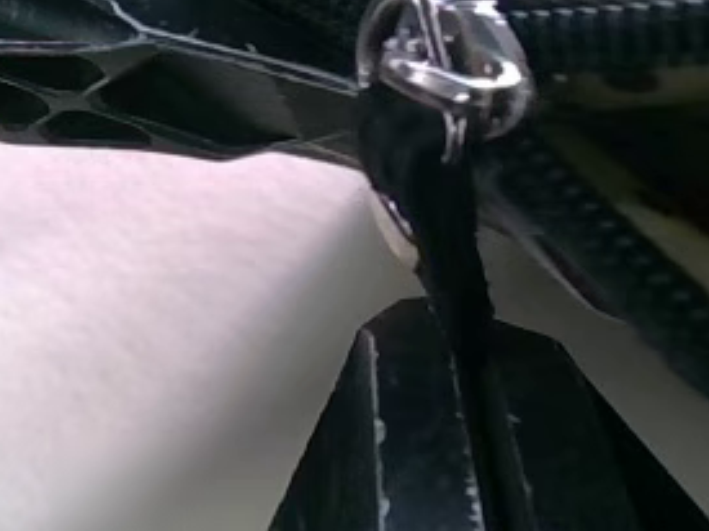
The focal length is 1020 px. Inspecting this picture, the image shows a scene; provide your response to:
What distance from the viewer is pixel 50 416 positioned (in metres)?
0.156

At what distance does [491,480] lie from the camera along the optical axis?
0.067m

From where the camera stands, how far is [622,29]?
0.065m

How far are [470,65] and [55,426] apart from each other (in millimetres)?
109

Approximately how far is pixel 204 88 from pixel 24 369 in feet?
0.318

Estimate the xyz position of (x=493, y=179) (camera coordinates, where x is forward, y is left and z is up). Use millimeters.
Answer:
(69, -10, 6)

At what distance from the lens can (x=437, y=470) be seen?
0.065m

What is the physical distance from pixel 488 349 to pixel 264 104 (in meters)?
0.026

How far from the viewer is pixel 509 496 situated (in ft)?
0.213

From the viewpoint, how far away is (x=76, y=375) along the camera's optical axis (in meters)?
0.160

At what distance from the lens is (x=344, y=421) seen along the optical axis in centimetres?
7.1

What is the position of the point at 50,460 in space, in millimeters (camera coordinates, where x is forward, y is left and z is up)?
(151, 45, -28)

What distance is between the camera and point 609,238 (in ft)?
0.216

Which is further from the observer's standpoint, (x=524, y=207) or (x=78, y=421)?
(x=78, y=421)

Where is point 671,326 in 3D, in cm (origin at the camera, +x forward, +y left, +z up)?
(6.5, -2.0, -0.4)

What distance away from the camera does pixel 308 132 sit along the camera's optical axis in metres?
0.082

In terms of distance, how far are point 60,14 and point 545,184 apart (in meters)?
0.040

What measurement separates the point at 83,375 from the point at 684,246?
0.114m

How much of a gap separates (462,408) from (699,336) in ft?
0.054
